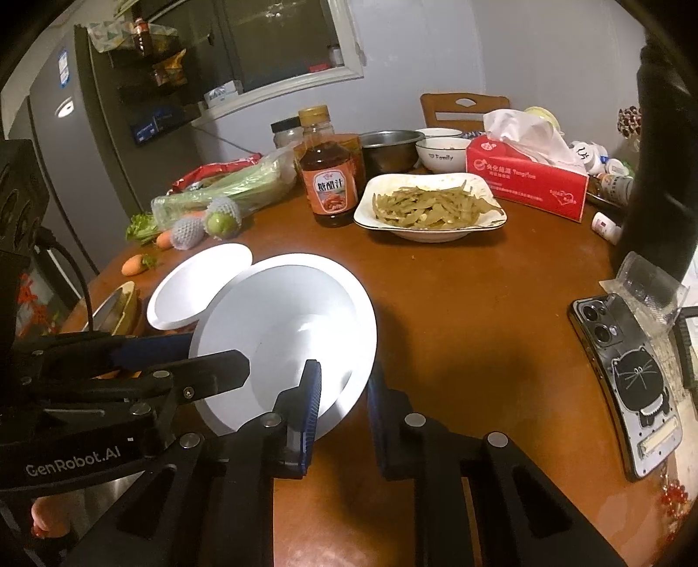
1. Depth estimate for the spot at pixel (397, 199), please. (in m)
~0.316 m
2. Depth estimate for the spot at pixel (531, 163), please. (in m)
~0.249 m
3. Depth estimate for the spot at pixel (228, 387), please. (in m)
~0.112 m
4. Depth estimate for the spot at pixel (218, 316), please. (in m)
~0.152 m
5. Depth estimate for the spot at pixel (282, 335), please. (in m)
~0.171 m
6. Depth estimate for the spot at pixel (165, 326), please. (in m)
~0.174 m
